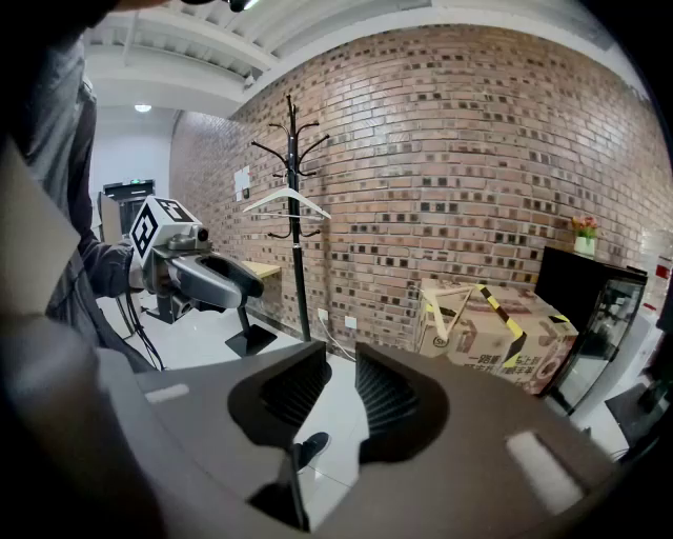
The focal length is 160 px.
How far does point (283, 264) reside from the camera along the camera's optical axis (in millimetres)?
1311

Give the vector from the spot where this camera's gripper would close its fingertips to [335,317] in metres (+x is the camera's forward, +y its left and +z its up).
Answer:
(1.072, 0.019, -0.334)

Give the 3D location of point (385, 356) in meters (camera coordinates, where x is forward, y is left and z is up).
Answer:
(0.083, -0.027, -0.052)

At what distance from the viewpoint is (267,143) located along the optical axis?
1051mm

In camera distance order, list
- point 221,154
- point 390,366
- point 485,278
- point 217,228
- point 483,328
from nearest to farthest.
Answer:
1. point 390,366
2. point 483,328
3. point 485,278
4. point 221,154
5. point 217,228

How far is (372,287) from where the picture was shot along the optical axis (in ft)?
3.163

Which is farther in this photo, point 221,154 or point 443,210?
point 221,154

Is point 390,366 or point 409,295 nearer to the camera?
point 390,366

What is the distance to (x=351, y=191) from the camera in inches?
34.00

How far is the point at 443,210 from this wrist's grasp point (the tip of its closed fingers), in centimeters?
82.8

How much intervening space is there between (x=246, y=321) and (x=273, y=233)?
92.0 cm

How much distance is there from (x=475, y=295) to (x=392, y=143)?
82.9 cm

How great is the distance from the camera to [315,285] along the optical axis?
3.902ft

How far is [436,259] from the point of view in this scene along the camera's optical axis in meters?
0.744

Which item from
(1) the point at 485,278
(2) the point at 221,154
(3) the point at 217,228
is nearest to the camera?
(1) the point at 485,278

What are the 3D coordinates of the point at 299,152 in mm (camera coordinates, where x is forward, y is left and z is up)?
(950, 280, 794)

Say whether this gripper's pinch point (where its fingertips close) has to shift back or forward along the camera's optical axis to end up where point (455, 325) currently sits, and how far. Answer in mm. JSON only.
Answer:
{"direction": "forward", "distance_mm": 282}

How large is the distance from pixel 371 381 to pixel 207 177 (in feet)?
9.104

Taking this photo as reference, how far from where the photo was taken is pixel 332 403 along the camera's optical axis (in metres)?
0.892

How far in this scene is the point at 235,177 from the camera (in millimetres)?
1348

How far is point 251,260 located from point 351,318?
117.6cm

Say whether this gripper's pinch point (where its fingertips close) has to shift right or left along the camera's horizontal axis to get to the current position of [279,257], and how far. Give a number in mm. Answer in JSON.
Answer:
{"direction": "left", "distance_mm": 509}

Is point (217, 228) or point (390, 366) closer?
point (390, 366)

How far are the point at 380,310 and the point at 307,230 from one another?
72.8 centimetres

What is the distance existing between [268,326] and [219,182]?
183.4cm

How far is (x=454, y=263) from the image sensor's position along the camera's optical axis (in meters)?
0.705

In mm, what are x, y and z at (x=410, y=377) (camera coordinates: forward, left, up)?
(63, -34, -52)
